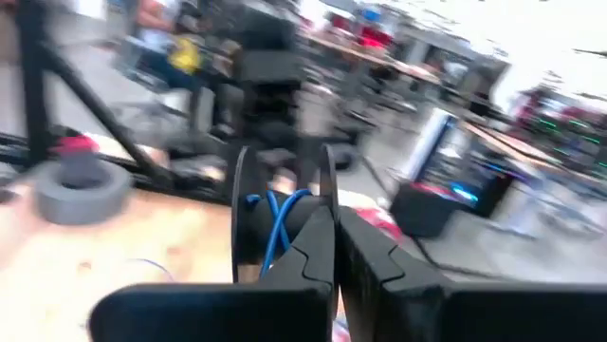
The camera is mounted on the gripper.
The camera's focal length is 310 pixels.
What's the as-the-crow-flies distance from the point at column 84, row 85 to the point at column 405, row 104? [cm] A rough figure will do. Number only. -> 512
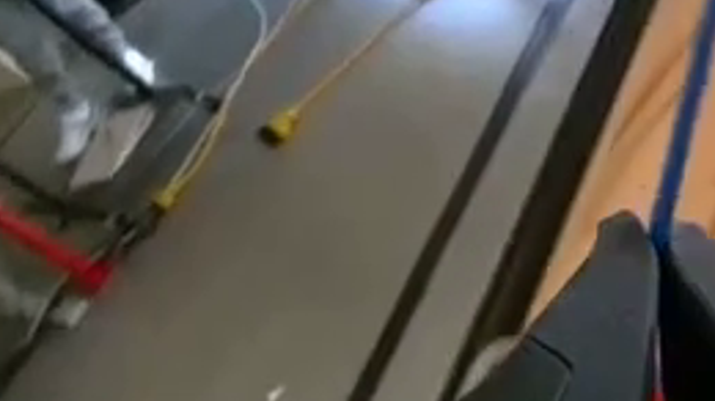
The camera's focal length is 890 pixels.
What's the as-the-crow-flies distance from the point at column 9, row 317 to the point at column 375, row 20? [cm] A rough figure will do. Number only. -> 156
